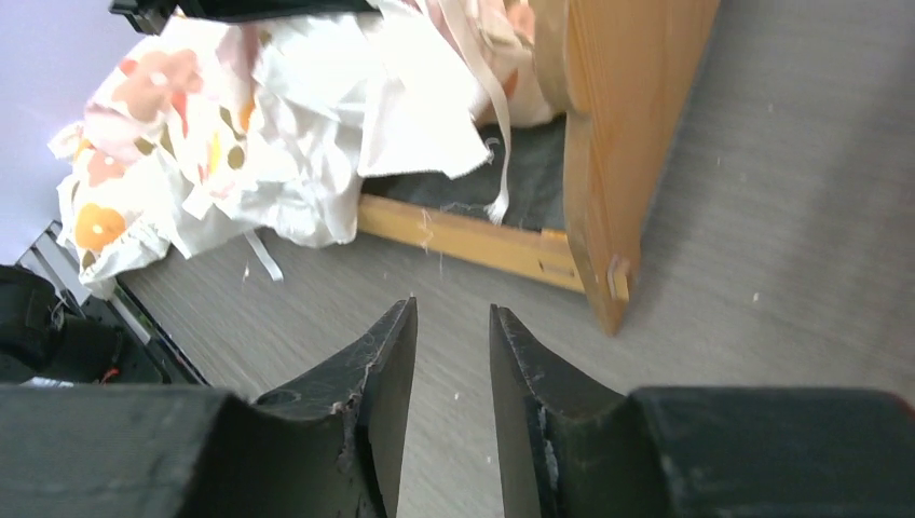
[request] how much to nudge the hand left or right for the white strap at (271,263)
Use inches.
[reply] Something like 7.4 in left.
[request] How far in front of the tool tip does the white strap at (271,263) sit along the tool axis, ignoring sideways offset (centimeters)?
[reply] Around 21.2 cm forward.
